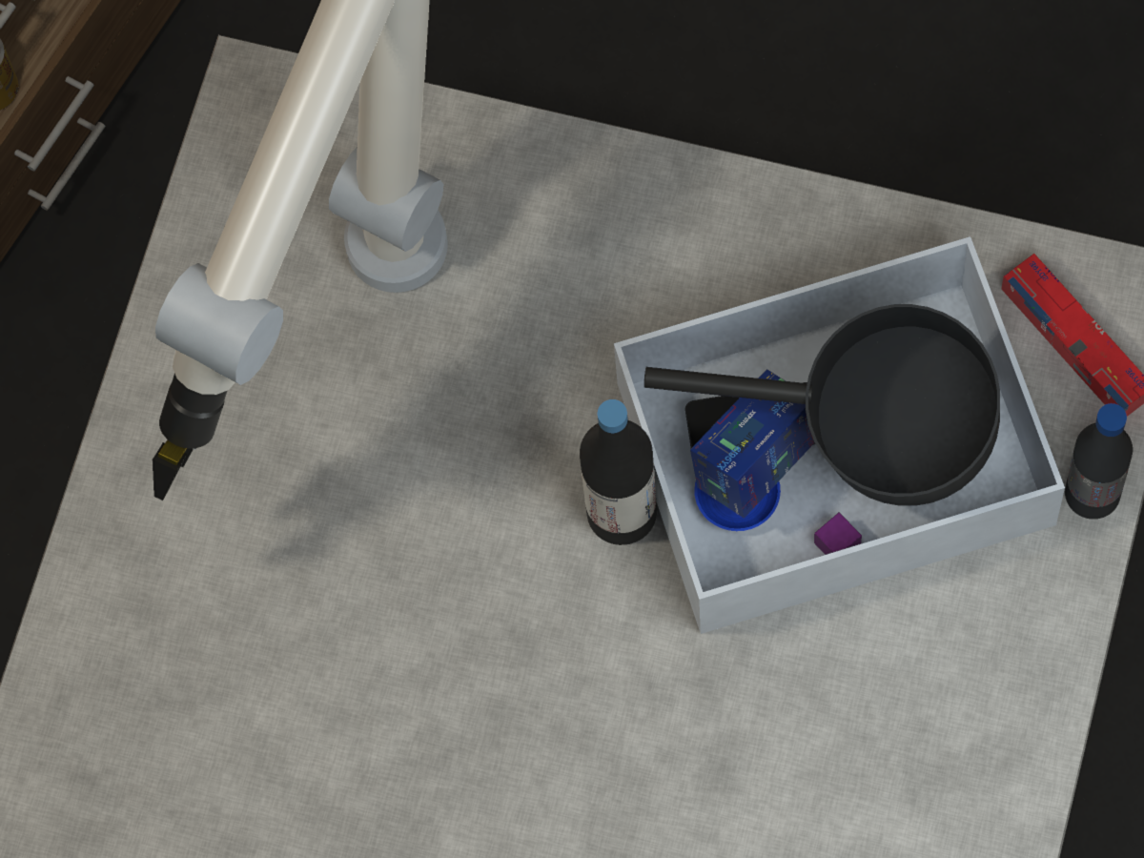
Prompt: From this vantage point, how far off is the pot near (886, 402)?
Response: Roughly 3.99 meters.

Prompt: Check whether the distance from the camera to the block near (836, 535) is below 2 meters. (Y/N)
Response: N

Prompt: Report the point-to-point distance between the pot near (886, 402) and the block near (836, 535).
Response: Roughly 0.15 meters in a straight line.

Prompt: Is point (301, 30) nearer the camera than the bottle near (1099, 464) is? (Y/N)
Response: N

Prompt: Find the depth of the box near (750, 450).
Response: Its depth is about 3.94 meters.

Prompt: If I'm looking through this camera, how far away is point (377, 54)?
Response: Its depth is about 3.81 meters.

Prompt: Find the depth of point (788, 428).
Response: Roughly 3.96 meters from the viewpoint.

